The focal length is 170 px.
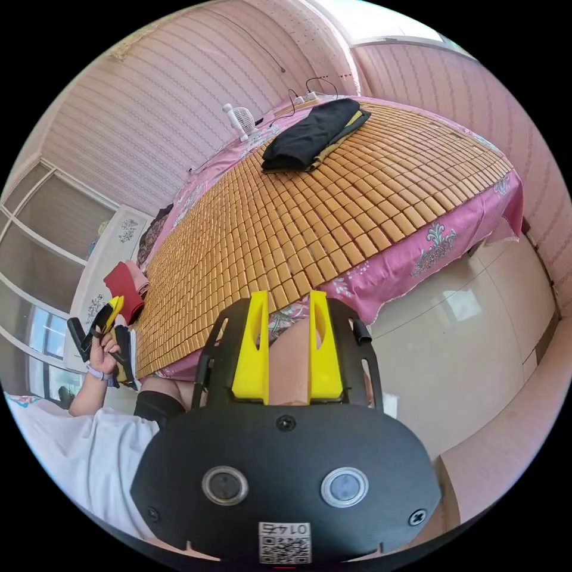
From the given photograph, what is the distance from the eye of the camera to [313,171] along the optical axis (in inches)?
12.83

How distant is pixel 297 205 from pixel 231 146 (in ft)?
3.55

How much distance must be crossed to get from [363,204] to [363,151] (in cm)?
17.9

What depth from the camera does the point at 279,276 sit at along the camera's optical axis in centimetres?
28.0

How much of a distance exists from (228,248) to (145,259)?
3.901ft

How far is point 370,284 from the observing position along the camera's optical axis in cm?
23.5

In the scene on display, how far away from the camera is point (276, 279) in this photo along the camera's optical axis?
0.28m

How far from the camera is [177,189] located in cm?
138.0

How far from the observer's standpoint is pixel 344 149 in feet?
0.99

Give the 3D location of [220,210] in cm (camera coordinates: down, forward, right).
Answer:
(-27.6, 51.0, -22.9)

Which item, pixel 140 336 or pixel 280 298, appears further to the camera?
pixel 140 336

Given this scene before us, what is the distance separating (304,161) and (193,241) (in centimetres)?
46.5

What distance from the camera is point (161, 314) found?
0.51 meters

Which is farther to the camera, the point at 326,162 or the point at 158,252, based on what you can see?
the point at 158,252

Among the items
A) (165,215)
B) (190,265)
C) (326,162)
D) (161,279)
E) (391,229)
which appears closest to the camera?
(391,229)

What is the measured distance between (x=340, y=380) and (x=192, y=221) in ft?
2.65

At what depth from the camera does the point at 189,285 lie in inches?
17.64

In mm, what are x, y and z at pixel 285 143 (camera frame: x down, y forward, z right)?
(-374, 330, -4)

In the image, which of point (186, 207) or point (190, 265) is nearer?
point (190, 265)

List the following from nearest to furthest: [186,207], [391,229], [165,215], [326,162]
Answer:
[391,229] → [326,162] → [186,207] → [165,215]

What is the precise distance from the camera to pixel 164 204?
145.2 cm

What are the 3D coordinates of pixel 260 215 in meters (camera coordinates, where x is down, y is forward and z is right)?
(-0.173, 0.364, -0.063)

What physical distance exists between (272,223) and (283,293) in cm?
16.1
